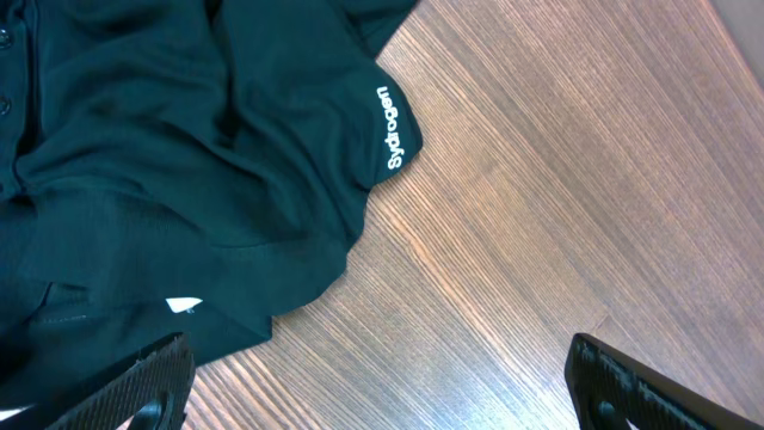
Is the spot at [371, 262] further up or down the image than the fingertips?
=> up
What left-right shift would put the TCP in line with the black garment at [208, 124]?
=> 0.090 meters left
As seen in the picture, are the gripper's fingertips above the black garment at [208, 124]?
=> no
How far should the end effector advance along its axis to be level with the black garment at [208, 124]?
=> about 0.129 meters
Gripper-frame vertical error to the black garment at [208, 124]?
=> 0.026 meters up
